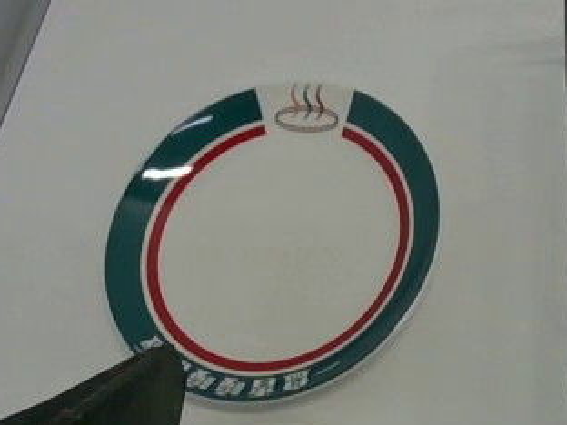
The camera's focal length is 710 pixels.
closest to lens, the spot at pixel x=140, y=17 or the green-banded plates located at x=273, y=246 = green-banded plates located at x=273, y=246
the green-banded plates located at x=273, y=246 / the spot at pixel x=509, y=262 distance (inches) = 5.4
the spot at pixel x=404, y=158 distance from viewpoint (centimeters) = 41.2
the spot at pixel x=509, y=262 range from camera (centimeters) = 36.6
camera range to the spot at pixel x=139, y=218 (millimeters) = 456
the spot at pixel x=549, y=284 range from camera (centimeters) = 35.3
